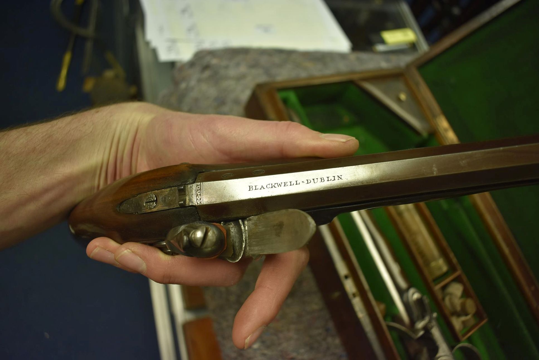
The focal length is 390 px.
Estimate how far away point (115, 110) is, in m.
0.302
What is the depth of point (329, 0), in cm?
57.7
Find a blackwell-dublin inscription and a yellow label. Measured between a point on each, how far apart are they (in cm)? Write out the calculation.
Blackwell-dublin inscription: pixel (296, 182), depth ≈ 19.1 cm
Yellow label: pixel (399, 36), depth ≈ 54.5 cm
Difference across the image ≈ 26.4 cm
Depth difference = 54.5 - 19.1 = 35.4 cm
Total distance = sqrt(difference across the image^2 + depth difference^2) = sqrt(26.4^2 + 35.4^2) = 44.2 cm
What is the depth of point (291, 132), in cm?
25.2
